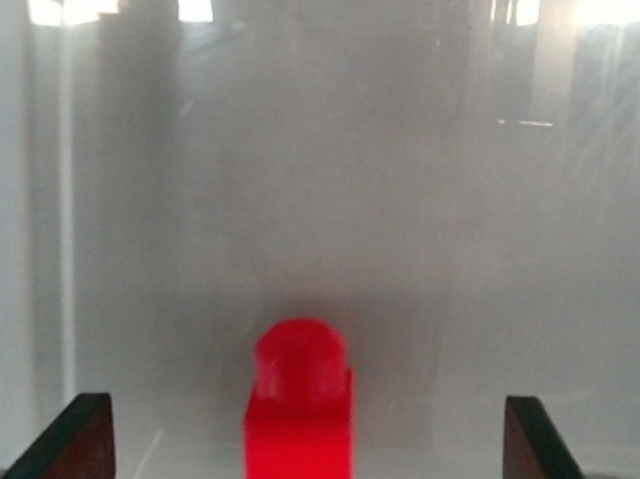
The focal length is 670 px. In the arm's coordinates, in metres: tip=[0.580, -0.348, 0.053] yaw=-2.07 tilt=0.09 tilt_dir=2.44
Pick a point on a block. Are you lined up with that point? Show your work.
Block: pixel (299, 428)
Going straight down, the gripper lands at: (316, 381)
Gap right in the picture: about -0.005 m
Gap up in the picture: about -0.010 m
Picture right, in the arm's axes = (cos(yaw), sin(yaw)) = (cos(-2.07), sin(-2.07)) = (-0.479, -0.878)
Picture up, in the arm's axes = (-sin(yaw), cos(yaw)) = (0.878, -0.479)
Move = gap right * picture right + gap up * picture up = -0.005 * (-0.479, -0.878) + (-0.010) * (0.878, -0.479) = (-0.006, 0.009) m
Target = tip + move = (0.580, -0.348) + (-0.006, 0.009) = (0.574, -0.339) m
Distance to move = sqrt((-0.006)^2 + 0.009^2) = 0.011 m
Lined up (within 0.02 m)? 0.011 < 0.02, so yes
